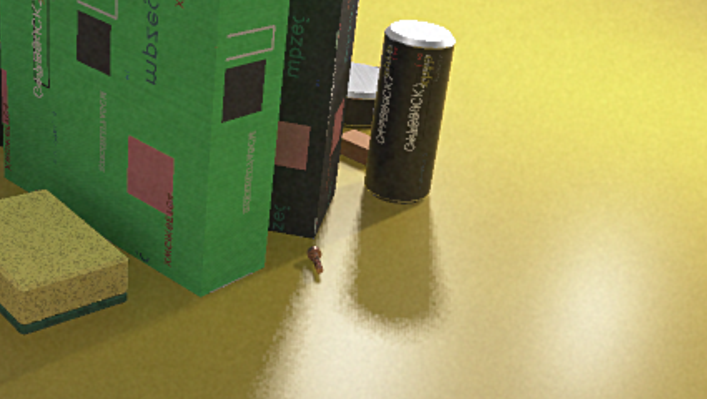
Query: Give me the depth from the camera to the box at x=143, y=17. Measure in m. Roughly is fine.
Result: 0.60
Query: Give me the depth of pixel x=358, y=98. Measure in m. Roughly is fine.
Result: 0.89
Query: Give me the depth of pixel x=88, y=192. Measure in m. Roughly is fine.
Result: 0.69
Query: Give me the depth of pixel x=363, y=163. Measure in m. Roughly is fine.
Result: 0.84
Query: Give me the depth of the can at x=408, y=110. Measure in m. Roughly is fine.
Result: 0.75
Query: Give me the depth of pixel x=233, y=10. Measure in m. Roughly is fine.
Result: 0.57
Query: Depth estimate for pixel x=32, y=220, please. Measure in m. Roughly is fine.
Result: 0.64
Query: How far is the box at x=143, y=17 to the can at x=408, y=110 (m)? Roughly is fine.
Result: 0.22
